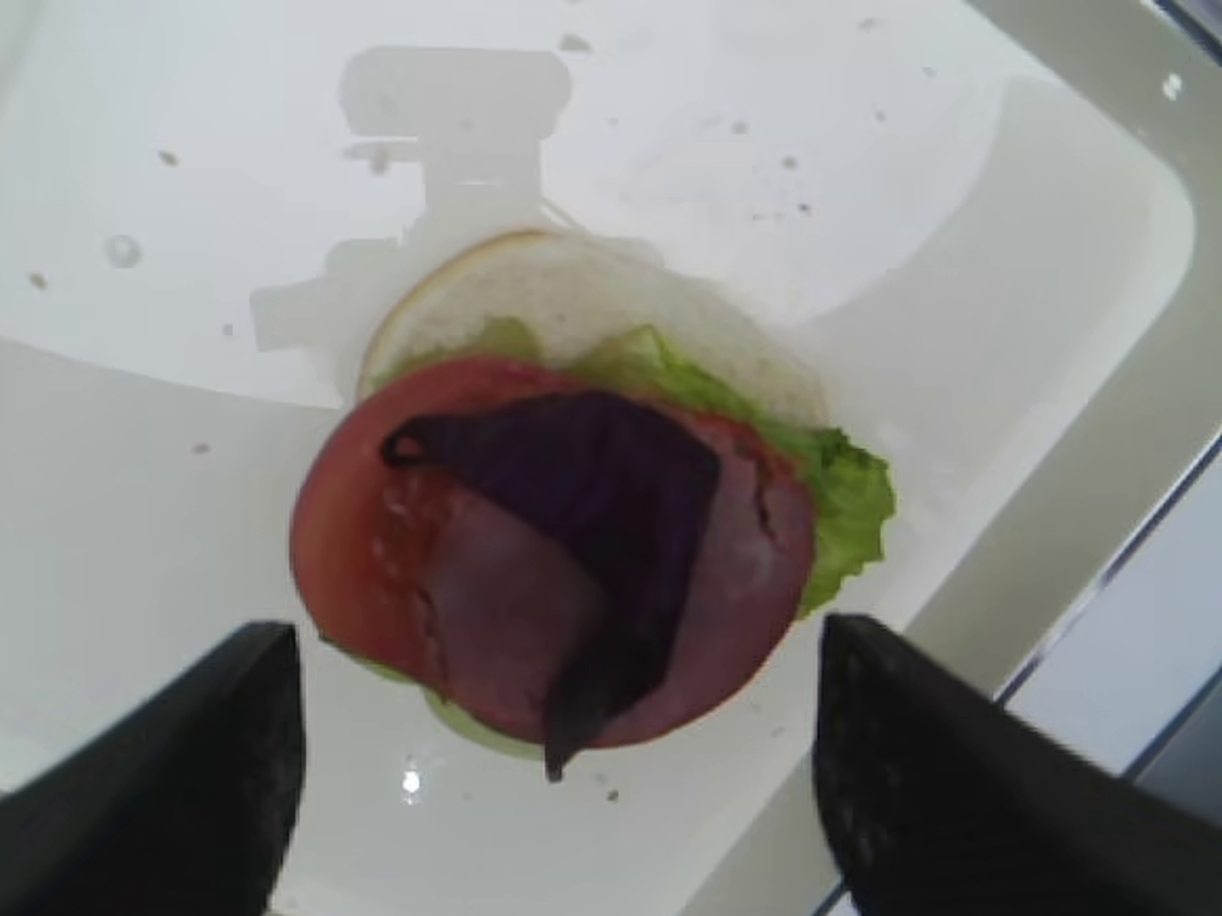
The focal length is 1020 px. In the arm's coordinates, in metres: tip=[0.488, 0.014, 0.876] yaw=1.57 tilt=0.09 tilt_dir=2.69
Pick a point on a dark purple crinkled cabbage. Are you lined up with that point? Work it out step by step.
Dark purple crinkled cabbage: pixel (608, 476)
Going straight down, the gripper lands at: (548, 564)
Gap right in the picture ~ 0.009 m
Gap up in the picture ~ 0.015 m
Picture right, in the arm's axes = (cos(yaw), sin(yaw)) = (cos(1.57), sin(1.57)) = (0.001, 1.000)
Picture up, in the arm's axes = (-sin(yaw), cos(yaw)) = (-1.000, 0.001)
Move = gap right * picture right + gap up * picture up = 0.009 * (0.001, 1.000) + 0.015 * (-1.000, 0.001) = (-0.015, 0.009) m
Goal = tip + move = (0.488, 0.014) + (-0.015, 0.009) = (0.473, 0.023) m
Distance to move = sqrt((-0.015)**2 + 0.009**2) = 0.017 m
Lined up (within 0.02 m)? 0.017 < 0.02, so yes
